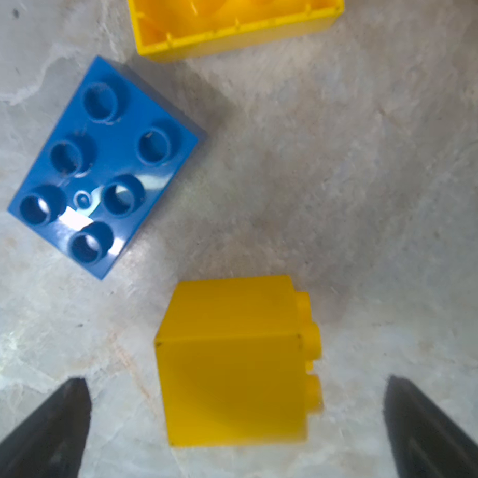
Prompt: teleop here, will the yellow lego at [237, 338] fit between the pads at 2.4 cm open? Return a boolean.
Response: false

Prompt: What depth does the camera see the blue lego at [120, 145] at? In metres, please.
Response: About 0.090 m.

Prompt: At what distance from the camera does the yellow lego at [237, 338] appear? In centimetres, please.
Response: I'd say 8.8 cm.

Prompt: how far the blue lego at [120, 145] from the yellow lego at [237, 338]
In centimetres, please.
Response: approx 5.5 cm

